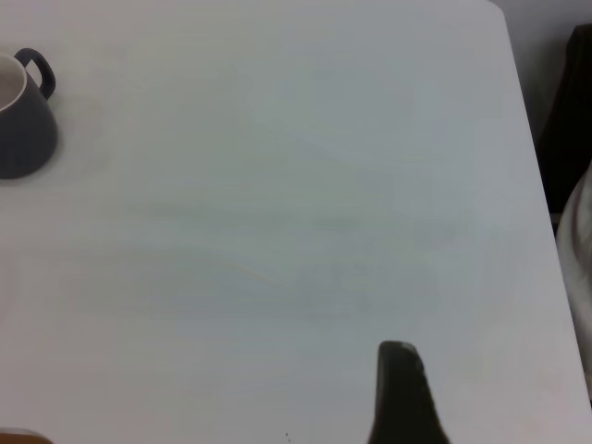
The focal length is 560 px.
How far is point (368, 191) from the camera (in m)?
0.54
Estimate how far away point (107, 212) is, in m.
0.52
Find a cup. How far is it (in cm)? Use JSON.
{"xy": [28, 122], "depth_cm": 49.2}
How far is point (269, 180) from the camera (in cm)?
53.9
